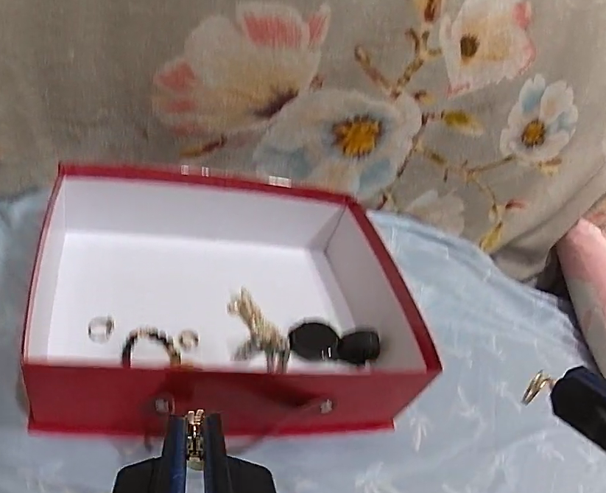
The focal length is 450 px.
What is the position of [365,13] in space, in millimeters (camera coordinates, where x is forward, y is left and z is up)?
(458, -82, 258)

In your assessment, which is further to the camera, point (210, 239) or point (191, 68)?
point (210, 239)

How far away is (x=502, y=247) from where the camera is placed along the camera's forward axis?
0.752m

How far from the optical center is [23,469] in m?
0.244

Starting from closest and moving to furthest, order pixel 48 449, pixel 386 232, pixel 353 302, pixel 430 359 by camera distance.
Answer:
1. pixel 48 449
2. pixel 430 359
3. pixel 353 302
4. pixel 386 232

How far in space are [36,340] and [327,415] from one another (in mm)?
241

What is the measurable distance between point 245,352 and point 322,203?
203mm

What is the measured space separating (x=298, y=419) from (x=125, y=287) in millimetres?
211

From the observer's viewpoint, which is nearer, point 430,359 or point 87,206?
point 430,359

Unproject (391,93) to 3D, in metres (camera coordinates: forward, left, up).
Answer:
(0.540, -0.117, 0.190)

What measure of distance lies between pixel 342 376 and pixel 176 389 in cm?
11.9

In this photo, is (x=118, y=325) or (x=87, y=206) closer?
(x=118, y=325)

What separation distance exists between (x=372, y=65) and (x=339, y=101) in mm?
61

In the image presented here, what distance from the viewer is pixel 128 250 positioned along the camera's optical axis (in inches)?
18.16

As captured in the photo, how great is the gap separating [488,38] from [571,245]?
0.423 meters

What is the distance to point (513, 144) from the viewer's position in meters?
0.649

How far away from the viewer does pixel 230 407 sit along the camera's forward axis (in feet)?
1.025

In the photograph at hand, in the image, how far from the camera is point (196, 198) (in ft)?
1.556

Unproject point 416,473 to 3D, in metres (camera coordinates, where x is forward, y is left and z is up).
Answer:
(0.371, -0.114, -0.199)

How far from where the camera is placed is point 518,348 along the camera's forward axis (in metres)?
0.617

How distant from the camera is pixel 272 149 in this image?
566 millimetres

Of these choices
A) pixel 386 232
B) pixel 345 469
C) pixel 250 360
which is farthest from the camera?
pixel 386 232

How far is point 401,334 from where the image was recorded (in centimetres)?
42.1
